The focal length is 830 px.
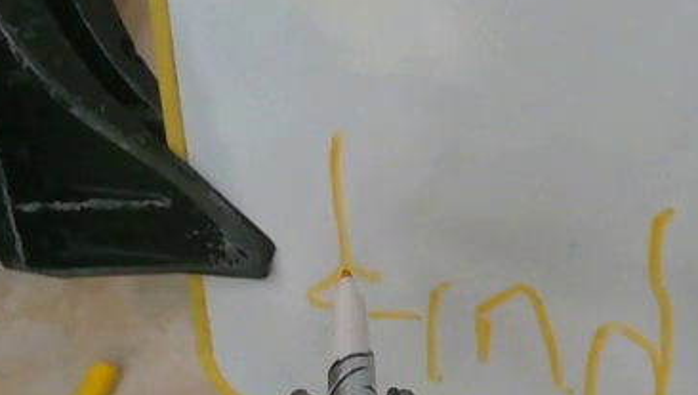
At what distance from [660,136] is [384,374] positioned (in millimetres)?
116

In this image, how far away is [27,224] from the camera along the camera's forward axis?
0.261 metres

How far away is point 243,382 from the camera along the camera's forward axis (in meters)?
0.289

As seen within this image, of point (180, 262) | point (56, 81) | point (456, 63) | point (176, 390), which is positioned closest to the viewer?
point (456, 63)

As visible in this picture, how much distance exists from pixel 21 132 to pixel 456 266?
0.136 m

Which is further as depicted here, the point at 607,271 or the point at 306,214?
the point at 306,214

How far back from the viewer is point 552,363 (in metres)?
0.229

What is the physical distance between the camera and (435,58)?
0.684 ft

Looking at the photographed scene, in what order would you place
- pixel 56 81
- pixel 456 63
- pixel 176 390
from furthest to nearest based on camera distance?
1. pixel 176 390
2. pixel 56 81
3. pixel 456 63

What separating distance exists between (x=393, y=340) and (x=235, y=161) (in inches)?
2.84

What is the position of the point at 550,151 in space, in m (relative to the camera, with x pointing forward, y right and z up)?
(0.204, 0.050, 0.011)

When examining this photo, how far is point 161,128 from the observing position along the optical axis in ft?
0.860

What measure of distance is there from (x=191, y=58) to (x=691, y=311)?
0.153m

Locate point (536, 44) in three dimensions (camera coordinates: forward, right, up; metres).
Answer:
(0.196, 0.044, 0.035)

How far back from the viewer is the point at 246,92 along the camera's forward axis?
0.239 metres

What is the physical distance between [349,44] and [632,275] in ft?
0.307

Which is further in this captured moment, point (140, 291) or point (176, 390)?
point (140, 291)

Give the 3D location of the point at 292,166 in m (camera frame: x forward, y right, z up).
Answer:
(0.242, -0.016, 0.008)

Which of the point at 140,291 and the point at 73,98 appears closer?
the point at 73,98

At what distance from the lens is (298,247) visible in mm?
253

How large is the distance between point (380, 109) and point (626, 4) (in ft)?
0.222

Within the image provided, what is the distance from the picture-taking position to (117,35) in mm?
271

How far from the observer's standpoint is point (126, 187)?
10.25 inches
